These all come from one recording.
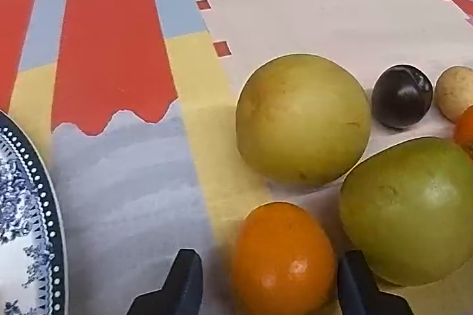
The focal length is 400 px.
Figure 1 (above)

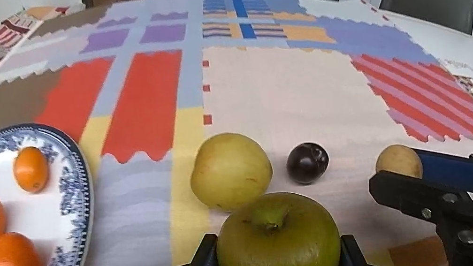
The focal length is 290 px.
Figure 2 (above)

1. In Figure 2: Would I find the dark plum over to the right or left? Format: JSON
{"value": "right"}
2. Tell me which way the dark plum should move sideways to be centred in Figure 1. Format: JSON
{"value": "left"}
